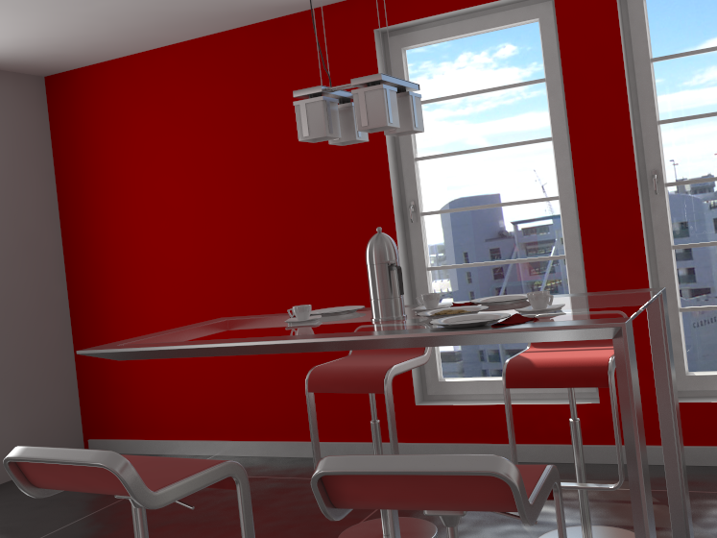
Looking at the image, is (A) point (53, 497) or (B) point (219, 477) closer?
(B) point (219, 477)

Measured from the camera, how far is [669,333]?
2.67m

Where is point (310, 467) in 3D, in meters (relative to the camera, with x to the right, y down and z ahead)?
(-0.27, 1.12, 4.86)

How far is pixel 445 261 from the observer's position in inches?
187

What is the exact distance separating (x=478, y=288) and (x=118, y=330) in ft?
8.14

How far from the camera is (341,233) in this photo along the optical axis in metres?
4.88

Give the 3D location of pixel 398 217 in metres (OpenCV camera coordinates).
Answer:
(0.23, -0.29, 4.78)

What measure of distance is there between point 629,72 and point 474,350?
167 cm

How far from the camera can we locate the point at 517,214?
455 cm

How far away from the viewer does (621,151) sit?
164 inches

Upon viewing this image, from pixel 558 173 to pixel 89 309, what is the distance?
3255 mm

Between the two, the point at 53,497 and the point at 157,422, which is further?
the point at 157,422

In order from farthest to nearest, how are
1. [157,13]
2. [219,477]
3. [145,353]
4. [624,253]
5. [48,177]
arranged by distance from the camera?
[48,177]
[157,13]
[624,253]
[145,353]
[219,477]

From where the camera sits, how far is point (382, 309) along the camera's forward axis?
102 inches

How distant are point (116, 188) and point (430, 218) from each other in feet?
7.13

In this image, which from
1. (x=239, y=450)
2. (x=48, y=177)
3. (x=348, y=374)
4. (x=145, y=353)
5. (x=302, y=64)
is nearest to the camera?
(x=145, y=353)

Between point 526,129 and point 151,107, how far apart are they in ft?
7.94

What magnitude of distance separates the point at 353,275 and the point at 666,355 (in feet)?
8.07

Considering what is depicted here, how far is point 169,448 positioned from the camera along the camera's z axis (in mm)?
5532

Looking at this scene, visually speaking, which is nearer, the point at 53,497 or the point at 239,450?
the point at 53,497

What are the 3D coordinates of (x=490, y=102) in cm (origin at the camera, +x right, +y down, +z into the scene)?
(71, -90, 456)

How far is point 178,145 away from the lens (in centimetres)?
534

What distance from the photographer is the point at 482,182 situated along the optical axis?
4622 mm
